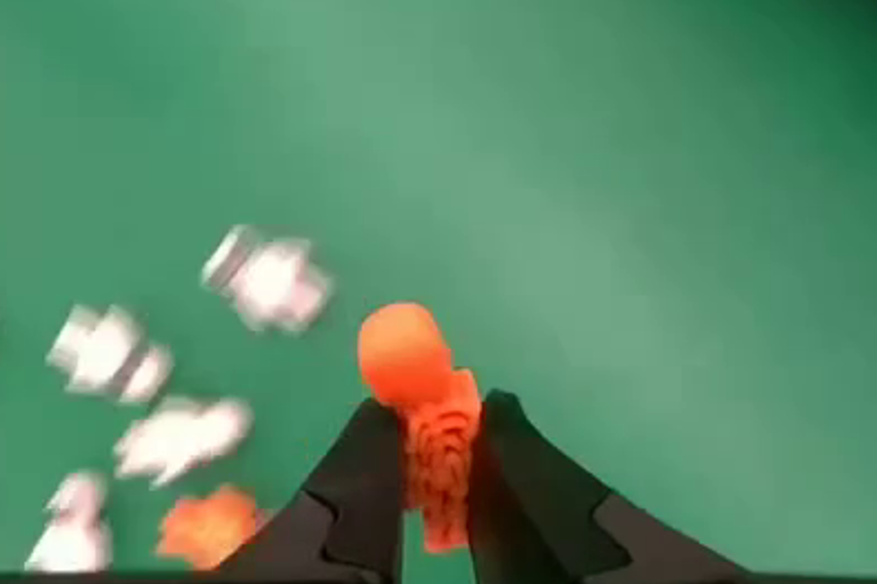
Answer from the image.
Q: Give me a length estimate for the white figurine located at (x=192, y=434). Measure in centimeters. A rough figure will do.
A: The real-world length of the white figurine located at (x=192, y=434) comes to approximately 4 centimeters.
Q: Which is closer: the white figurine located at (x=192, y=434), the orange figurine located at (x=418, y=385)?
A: For the white figurine located at (x=192, y=434) versus the orange figurine located at (x=418, y=385), closer to the camera is the orange figurine.
